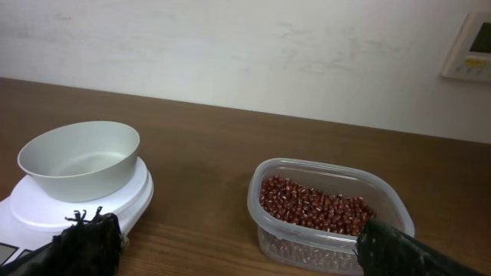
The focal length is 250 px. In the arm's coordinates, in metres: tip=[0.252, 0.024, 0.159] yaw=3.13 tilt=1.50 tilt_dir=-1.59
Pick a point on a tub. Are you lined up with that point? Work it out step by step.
Tub: pixel (322, 211)
Where the gripper would land, going straight down: below the picture
Error right in the picture ≈ 0.098 m
Error up in the picture ≈ 0.139 m
Picture right, in the arm's axes = (cos(yaw), sin(yaw)) = (cos(3.13), sin(3.13)) = (-1.000, 0.012)
Picture up, in the arm's axes = (-sin(yaw), cos(yaw)) = (-0.012, -1.000)
Move = error right × picture right + error up × picture up = 0.098 × (-1.000, 0.012) + 0.139 × (-0.012, -1.000) = (-0.100, -0.138) m
New position = tip + move = (0.252, 0.024) + (-0.100, -0.138) = (0.152, -0.114) m
Length of the move = √((-0.100)² + (-0.138)²) = 0.170 m
Lined up (within 0.02 m)? 0.170 ≥ 0.02, so no
